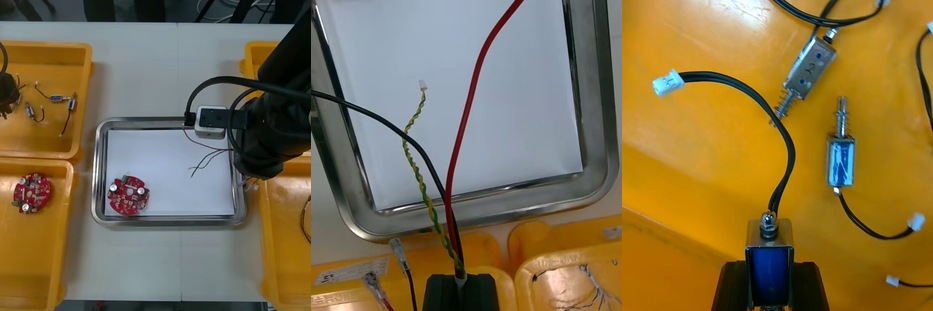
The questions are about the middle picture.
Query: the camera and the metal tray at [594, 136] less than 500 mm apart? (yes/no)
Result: yes
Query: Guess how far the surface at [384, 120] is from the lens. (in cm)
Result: ~25.3 cm
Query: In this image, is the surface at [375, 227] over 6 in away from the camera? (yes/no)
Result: yes
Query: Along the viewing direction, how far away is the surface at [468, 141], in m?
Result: ~0.264 m
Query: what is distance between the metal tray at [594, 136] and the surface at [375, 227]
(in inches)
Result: ~8.7 in
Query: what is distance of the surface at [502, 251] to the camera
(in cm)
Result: ~29.8 cm
